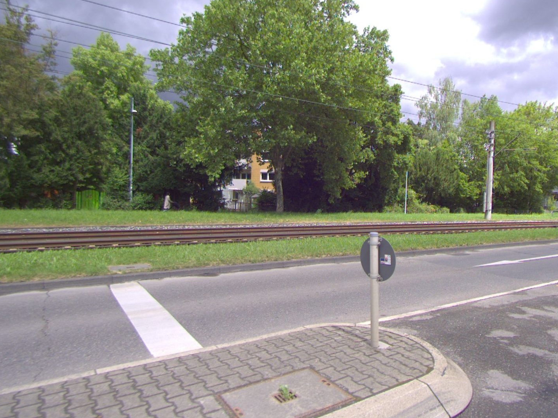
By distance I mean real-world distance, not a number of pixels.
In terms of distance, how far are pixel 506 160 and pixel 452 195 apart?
12257 mm

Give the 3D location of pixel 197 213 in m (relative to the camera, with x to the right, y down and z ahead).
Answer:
(-4.40, 0.26, 21.29)

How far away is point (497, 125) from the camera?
49466 mm

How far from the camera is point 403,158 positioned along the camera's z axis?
116ft

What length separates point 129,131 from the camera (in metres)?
30.3

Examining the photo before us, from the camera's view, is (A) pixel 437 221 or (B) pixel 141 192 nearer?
(A) pixel 437 221

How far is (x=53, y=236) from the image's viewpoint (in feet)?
43.8

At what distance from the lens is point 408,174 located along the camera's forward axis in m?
50.1

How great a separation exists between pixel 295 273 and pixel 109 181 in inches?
963

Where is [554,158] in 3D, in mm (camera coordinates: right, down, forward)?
(40889, -7152, 55066)

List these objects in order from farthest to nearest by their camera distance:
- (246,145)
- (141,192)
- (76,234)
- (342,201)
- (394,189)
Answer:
(394,189), (342,201), (141,192), (246,145), (76,234)

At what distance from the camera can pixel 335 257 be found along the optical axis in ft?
31.4

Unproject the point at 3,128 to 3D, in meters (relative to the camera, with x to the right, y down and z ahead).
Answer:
(-16.23, -4.55, 23.66)

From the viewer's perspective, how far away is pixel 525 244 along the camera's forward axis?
13.3m

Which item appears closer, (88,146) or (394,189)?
(88,146)

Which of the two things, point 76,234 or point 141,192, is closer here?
point 76,234

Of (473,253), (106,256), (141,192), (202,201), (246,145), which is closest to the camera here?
(106,256)

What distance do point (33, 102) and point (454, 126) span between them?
50142 mm

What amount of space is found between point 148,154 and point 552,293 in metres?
27.8

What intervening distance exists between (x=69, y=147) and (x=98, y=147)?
342 cm

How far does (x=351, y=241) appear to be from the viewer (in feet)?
35.2

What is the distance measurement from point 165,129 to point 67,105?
252 inches

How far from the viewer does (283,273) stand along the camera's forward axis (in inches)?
309
